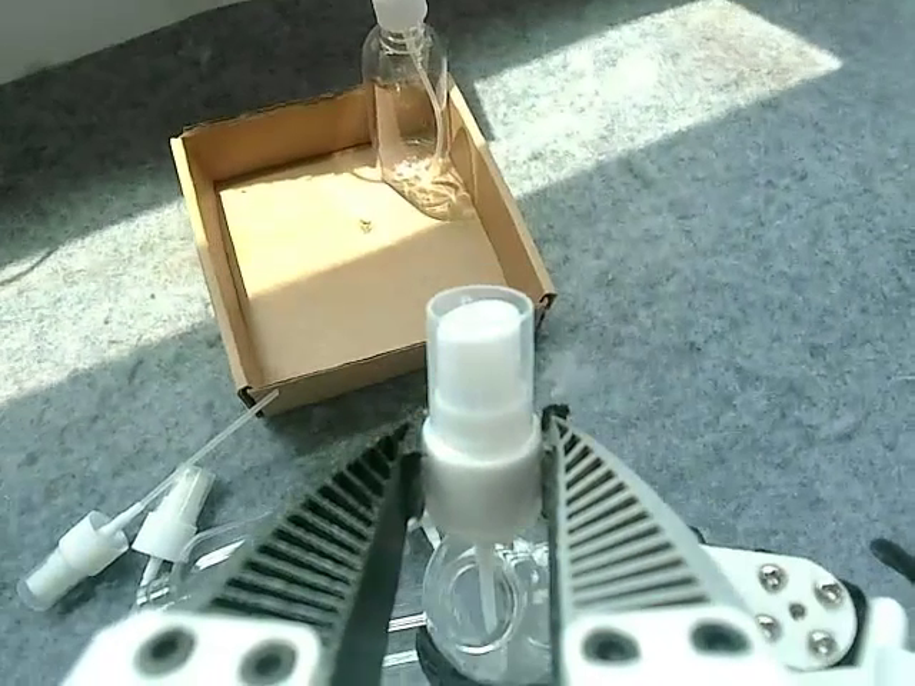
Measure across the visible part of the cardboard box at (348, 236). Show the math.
Physical span ≈ 15.3 cm
Edges: (206, 278), (508, 191)
Apparent span = √((508 − 206)² + (278 − 191)²) = 314 px
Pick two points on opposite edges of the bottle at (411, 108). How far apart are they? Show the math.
Physical span ≈ 4.1 cm
Edges: (369, 115), (447, 104)
Apparent span = √((447 − 369)² + (115 − 104)²) = 79 px
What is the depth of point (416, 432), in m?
0.129
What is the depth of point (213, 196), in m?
0.361
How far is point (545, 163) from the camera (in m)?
0.388
